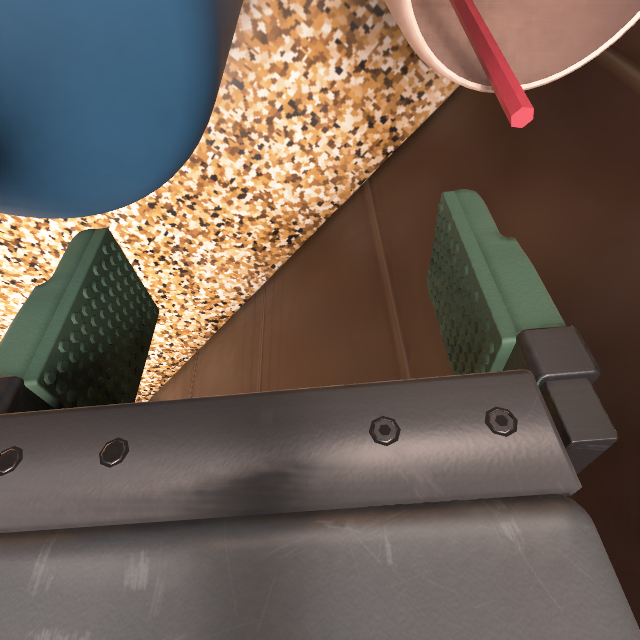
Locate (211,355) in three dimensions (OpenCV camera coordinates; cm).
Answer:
(-9.9, 3.2, 37.1)

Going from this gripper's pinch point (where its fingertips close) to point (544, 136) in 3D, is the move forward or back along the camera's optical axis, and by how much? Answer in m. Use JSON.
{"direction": "forward", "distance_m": 0.035}

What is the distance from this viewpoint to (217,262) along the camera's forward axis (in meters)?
0.32

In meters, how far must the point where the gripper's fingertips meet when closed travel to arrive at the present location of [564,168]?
0.11

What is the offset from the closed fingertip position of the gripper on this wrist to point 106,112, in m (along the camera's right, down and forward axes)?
(-0.022, -0.013, -0.065)

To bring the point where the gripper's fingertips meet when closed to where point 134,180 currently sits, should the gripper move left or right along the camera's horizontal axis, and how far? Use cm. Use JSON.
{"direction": "left", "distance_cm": 2.6}

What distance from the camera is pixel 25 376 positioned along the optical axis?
8.5 cm

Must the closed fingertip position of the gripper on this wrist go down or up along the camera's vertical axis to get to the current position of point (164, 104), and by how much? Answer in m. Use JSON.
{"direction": "up", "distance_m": 0.018}

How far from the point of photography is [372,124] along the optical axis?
0.780 feet

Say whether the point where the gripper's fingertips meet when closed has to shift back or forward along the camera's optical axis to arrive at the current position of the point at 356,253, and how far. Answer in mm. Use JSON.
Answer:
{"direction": "forward", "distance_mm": 113}

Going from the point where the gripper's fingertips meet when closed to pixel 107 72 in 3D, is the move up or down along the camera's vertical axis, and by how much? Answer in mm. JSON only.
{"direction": "up", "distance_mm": 18}

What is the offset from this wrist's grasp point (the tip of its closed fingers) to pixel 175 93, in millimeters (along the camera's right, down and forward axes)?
(-14, -21, -57)

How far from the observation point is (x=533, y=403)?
63 mm

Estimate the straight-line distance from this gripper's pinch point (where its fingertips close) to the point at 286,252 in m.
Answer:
0.18

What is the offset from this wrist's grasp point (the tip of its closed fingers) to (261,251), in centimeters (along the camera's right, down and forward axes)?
(-3.3, -3.3, 17.9)

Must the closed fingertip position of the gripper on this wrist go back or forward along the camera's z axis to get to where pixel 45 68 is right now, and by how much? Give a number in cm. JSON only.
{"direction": "back", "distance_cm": 7.5}

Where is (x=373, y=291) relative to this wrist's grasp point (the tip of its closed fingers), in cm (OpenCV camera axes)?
(4.0, 0.5, 8.5)

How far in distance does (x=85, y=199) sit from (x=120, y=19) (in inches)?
1.34

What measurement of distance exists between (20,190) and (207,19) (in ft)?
0.14

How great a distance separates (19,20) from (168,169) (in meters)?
0.04
